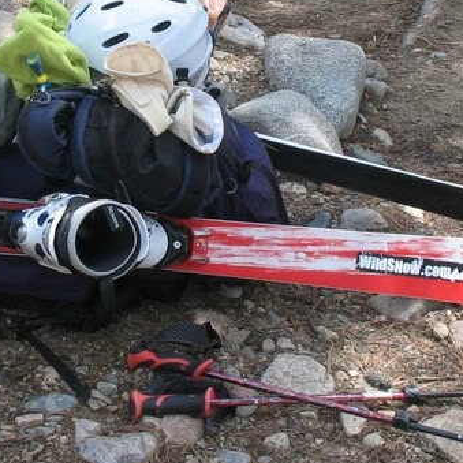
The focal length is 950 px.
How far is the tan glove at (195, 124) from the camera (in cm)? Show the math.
Endpoints: (198, 88), (198, 152)
Real size ≈ 18.4 cm
Apparent size = 152 − 88 = 64 px
Depth = focal length × real size ÷ apparent size = 950 × 18.4 ÷ 64 = 273.1 cm
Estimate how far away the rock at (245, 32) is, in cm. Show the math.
Endpoints: (222, 26), (265, 42)
Real size ≈ 24.8 cm
Apparent size = √((265 − 222)² + (42 − 26)²) = 46 px
Depth = focal length × real size ÷ apparent size = 950 × 24.8 ÷ 46 = 512.2 cm
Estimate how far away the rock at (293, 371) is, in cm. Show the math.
Endpoints: (264, 371), (334, 388)
Real size ≈ 21.7 cm
Apparent size = √((334 − 264)² + (388 − 371)²) = 72 px
Depth = focal length × real size ÷ apparent size = 950 × 21.7 ÷ 72 = 286.3 cm
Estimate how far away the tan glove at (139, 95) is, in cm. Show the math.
Endpoints: (116, 47), (169, 127)
Real size ≈ 27.0 cm
Apparent size = √((169 − 116)² + (127 − 47)²) = 96 px
Depth = focal length × real size ÷ apparent size = 950 × 27.0 ÷ 96 = 267.2 cm
